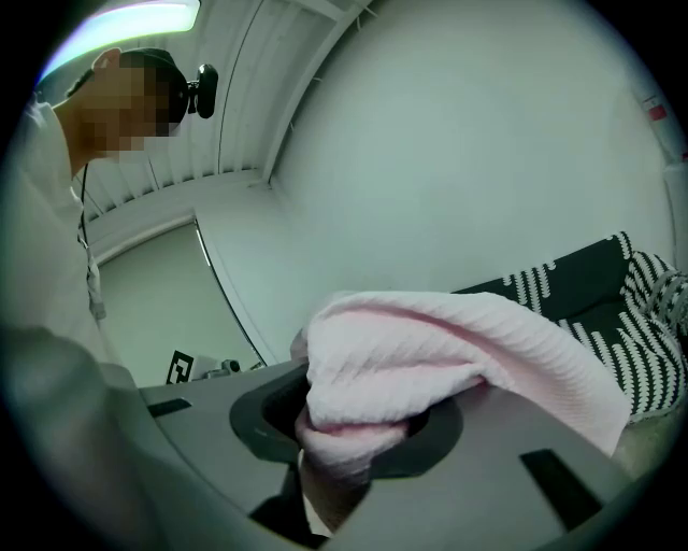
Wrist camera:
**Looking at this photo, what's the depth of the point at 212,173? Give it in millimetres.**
It's about 1444 millimetres away.

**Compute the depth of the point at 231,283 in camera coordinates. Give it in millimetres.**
The camera is 1357 millimetres from the point at 231,283.

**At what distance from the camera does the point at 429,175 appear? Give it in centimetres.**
83.0 centimetres from the camera.

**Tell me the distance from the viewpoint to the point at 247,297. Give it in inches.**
The point at 247,297 sits about 55.1 inches away.

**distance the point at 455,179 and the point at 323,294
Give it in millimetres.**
Straight line: 1590 millimetres.

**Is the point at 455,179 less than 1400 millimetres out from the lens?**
Yes.

